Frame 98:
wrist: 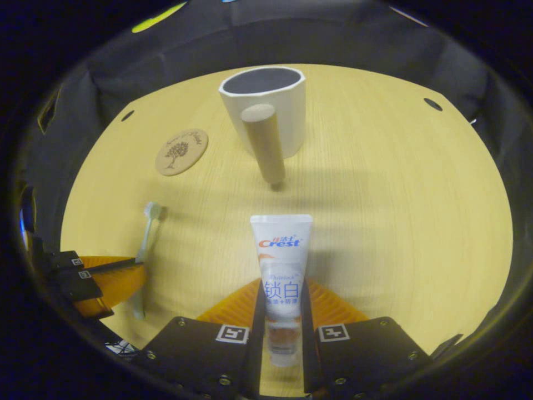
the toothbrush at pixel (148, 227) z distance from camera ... 178 mm
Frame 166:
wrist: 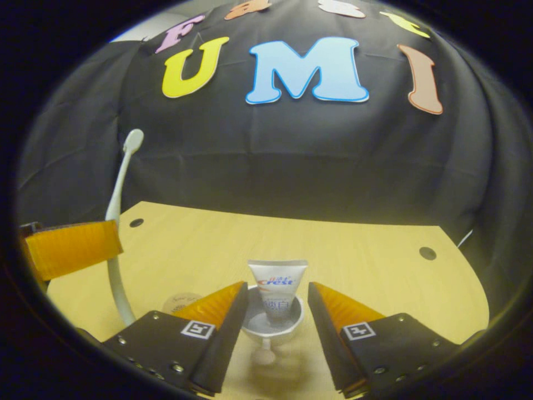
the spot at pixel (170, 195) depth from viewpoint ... 676 mm
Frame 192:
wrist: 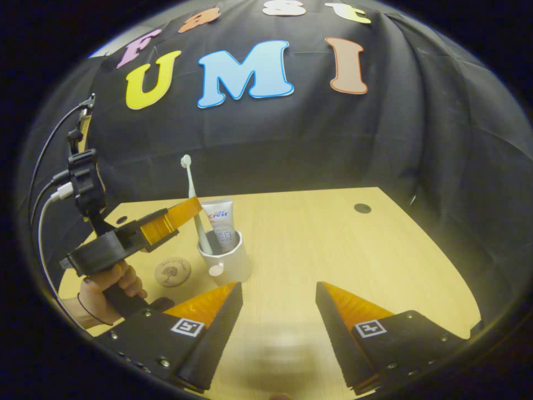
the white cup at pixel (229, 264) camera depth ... 250 mm
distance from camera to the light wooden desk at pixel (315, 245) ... 370 mm
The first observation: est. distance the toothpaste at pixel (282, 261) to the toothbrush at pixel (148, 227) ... 167 mm
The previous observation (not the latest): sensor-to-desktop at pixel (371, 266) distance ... 289 mm
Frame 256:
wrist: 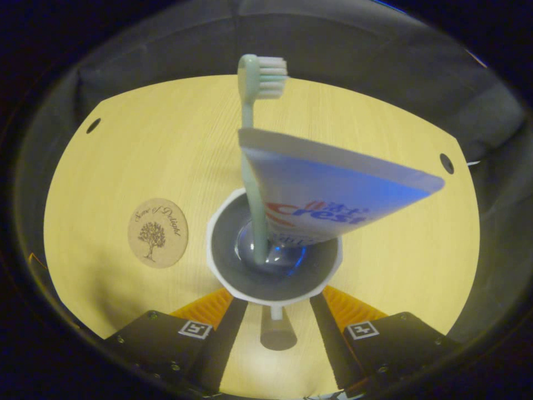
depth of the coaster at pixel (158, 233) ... 177 mm
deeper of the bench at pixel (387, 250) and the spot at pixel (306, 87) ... the spot at pixel (306, 87)
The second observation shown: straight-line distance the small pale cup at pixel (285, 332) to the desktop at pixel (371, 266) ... 254 mm
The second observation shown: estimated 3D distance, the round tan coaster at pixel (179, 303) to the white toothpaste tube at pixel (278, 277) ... 222 mm
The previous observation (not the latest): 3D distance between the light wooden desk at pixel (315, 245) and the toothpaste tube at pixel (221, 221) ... 221 mm
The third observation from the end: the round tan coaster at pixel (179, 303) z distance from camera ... 222 mm
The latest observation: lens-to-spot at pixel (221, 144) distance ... 217 mm
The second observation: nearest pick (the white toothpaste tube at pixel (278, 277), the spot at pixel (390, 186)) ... the white toothpaste tube at pixel (278, 277)
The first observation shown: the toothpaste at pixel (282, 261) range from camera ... 113 mm
